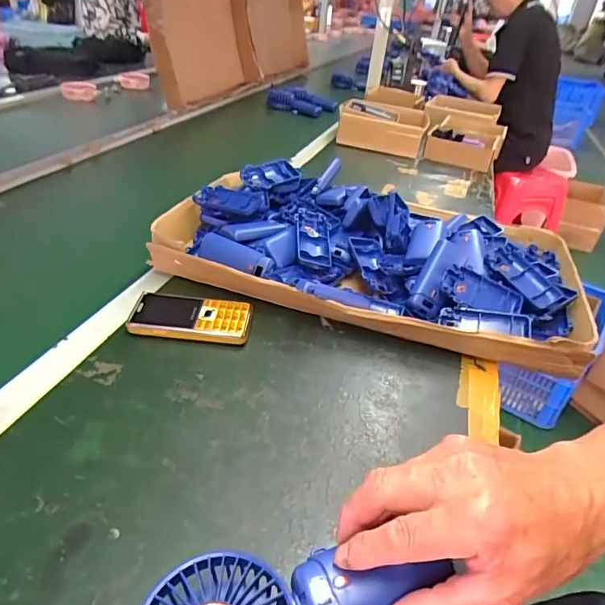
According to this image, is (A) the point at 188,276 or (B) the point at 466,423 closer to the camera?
(B) the point at 466,423

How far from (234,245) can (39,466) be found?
0.309 meters

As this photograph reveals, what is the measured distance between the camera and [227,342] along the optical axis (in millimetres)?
489

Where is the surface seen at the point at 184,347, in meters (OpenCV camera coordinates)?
(-0.124, 0.048, 0.485)

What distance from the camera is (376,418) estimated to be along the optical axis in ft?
1.395

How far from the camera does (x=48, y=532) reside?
0.321m

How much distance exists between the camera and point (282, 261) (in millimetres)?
575

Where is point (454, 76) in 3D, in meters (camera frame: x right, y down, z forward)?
(0.631, -0.937, 1.931)

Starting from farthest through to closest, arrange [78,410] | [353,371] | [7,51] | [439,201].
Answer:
[7,51] → [439,201] → [353,371] → [78,410]

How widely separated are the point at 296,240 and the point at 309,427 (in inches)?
10.58

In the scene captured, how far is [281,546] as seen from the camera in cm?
32.5

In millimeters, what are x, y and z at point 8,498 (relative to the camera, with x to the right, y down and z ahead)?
(-214, 143, 337)

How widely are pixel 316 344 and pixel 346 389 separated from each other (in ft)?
0.227

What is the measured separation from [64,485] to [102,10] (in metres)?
2.302

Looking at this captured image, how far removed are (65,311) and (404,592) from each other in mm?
930

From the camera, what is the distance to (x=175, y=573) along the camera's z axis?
0.877ft

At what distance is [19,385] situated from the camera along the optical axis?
0.431 metres

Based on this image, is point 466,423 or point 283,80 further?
point 283,80

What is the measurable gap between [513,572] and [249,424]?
0.762 feet

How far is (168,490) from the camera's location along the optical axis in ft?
1.155

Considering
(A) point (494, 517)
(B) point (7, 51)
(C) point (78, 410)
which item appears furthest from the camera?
(B) point (7, 51)

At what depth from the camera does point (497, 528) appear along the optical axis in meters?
0.224

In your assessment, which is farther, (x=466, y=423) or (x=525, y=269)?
(x=525, y=269)
